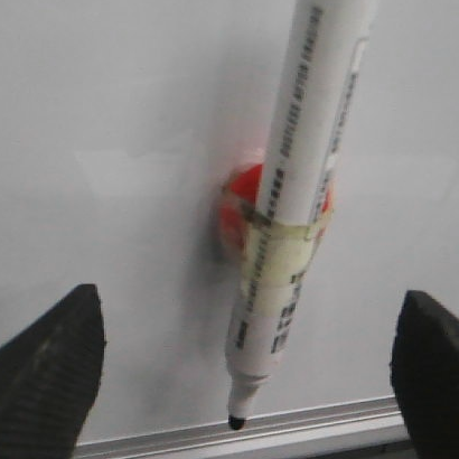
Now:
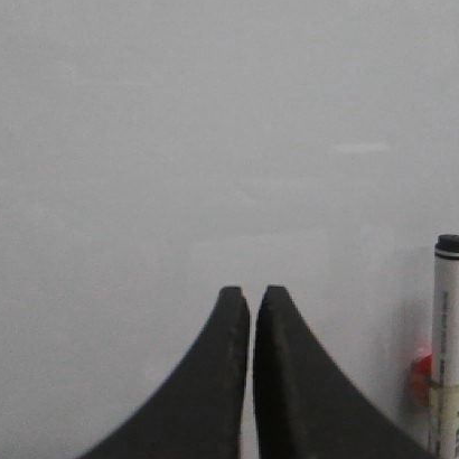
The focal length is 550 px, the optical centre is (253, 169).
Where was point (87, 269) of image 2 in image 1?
out of view
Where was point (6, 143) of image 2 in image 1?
out of view
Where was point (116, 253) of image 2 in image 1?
out of view
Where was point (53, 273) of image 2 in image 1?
out of view
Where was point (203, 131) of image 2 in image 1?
out of view
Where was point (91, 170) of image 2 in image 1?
out of view
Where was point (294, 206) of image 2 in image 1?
out of view
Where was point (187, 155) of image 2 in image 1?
out of view
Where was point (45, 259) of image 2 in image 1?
out of view
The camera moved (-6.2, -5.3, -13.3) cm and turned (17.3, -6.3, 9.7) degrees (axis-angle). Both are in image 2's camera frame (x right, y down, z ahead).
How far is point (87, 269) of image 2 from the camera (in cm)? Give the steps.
Match in image 1: out of view, so can't triangulate
Depth by eye: about 22.1 cm
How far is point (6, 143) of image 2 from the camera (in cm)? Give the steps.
Match in image 1: out of view, so can't triangulate
Depth by eye: about 20.6 cm
